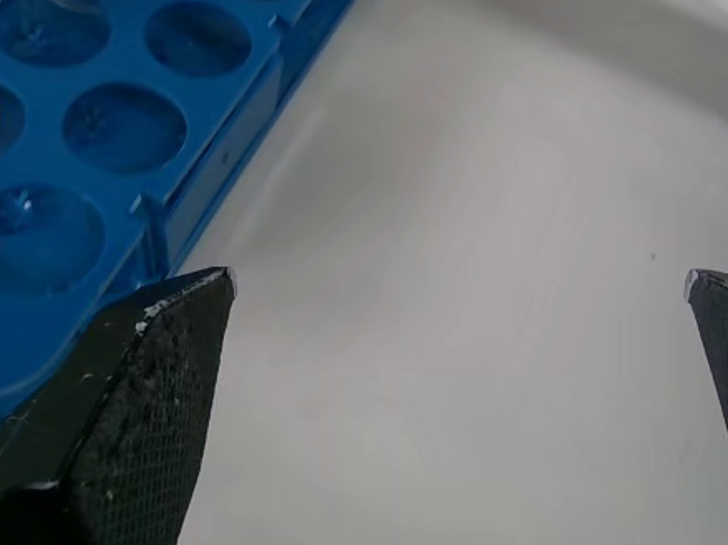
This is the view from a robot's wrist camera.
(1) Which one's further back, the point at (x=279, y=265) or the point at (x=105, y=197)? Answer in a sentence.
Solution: Comparing the point at (x=105, y=197) and the point at (x=279, y=265), the more distant object is the point at (x=279, y=265).
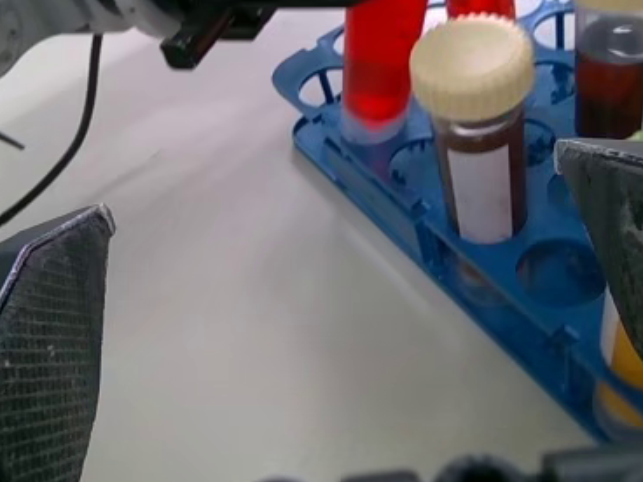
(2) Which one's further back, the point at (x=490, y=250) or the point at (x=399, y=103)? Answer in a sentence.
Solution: Comparing the point at (x=399, y=103) and the point at (x=490, y=250), the more distant object is the point at (x=399, y=103).
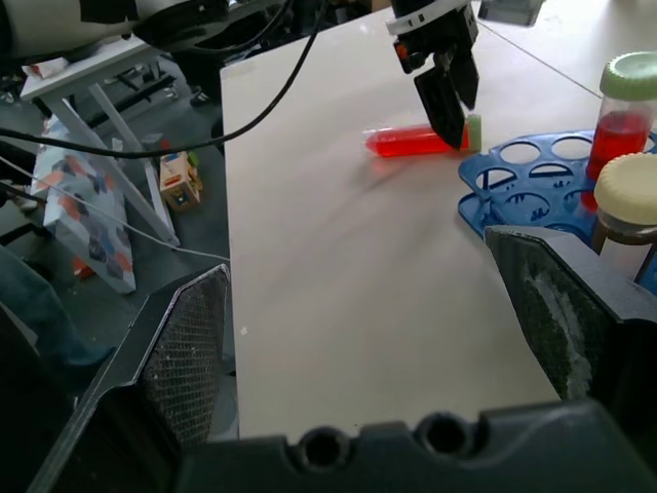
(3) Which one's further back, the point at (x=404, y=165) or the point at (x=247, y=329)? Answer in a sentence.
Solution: Comparing the point at (x=247, y=329) and the point at (x=404, y=165), the more distant object is the point at (x=404, y=165).
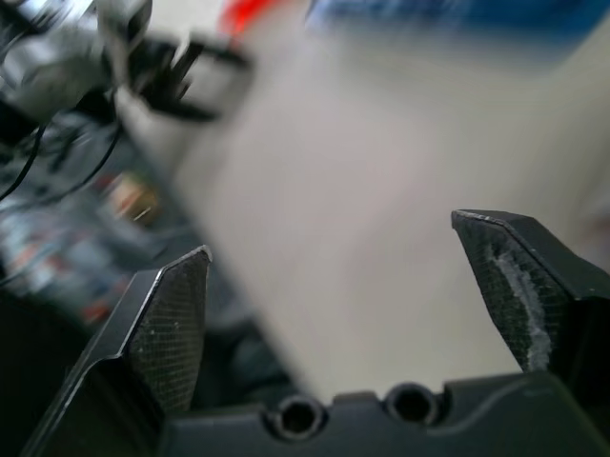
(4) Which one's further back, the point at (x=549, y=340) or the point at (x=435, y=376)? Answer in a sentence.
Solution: Comparing the point at (x=435, y=376) and the point at (x=549, y=340), the more distant object is the point at (x=435, y=376).
